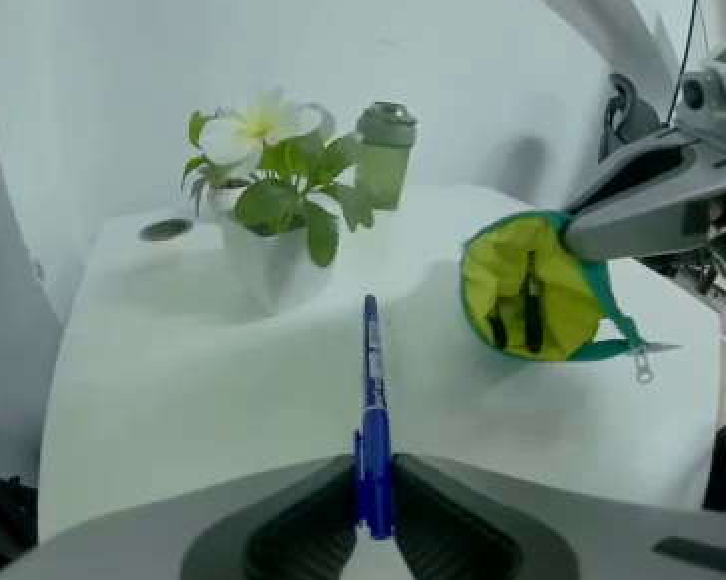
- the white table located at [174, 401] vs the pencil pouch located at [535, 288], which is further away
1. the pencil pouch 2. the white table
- 1
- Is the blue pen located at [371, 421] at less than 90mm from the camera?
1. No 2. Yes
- 1
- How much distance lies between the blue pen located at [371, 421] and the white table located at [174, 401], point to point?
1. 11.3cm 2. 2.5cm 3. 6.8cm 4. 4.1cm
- 1
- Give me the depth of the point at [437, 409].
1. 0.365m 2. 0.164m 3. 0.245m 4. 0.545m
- 2
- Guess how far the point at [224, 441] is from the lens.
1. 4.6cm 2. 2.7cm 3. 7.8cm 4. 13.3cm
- 4
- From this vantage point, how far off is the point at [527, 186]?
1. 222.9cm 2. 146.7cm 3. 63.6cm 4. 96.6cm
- 4
